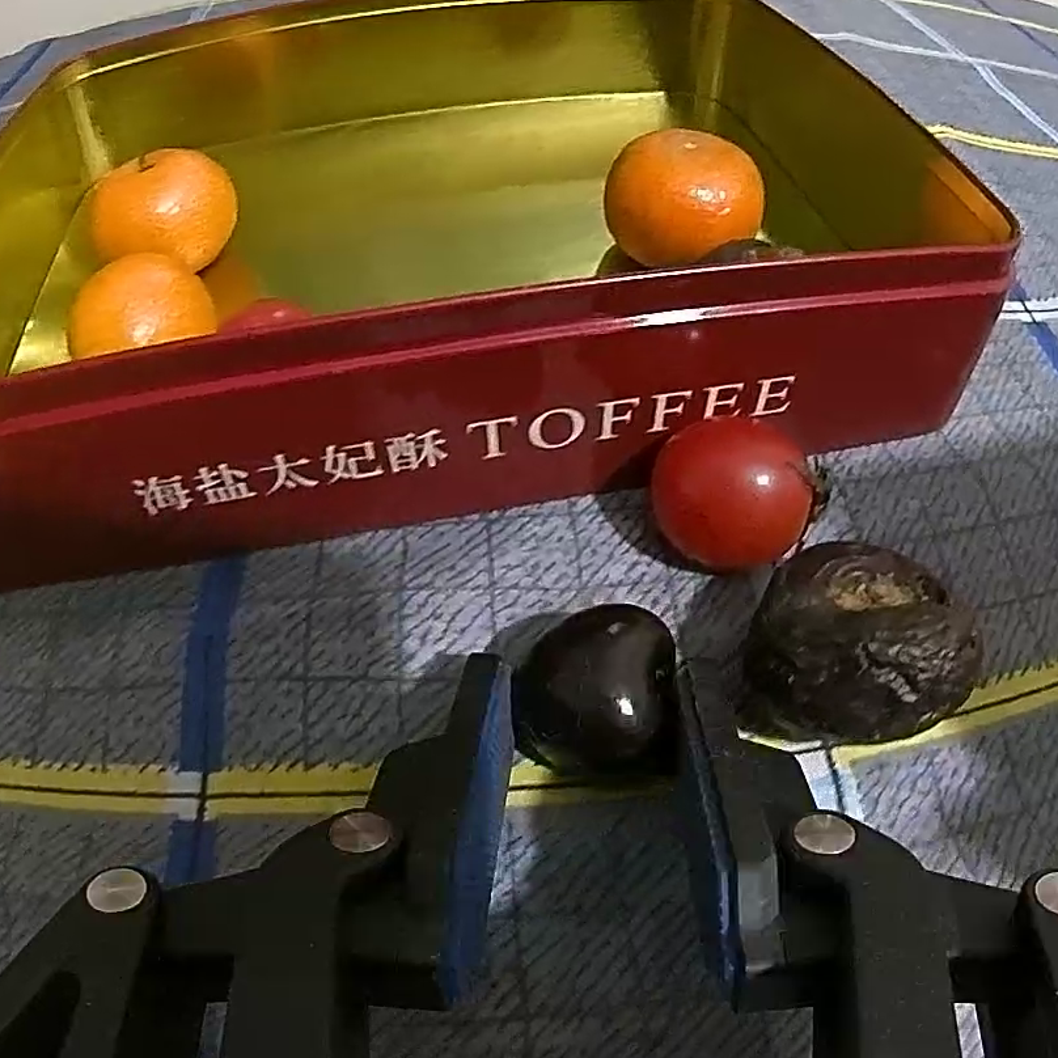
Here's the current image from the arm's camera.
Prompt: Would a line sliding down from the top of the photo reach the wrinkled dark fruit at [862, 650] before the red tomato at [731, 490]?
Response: No.

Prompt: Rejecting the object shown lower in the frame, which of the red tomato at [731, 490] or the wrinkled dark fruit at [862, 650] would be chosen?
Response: The red tomato.

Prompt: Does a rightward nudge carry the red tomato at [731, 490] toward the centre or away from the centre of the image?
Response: Away from the centre.

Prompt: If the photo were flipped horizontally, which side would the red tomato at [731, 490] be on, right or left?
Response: Left.

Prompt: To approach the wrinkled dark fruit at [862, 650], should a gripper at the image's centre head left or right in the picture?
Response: Right.

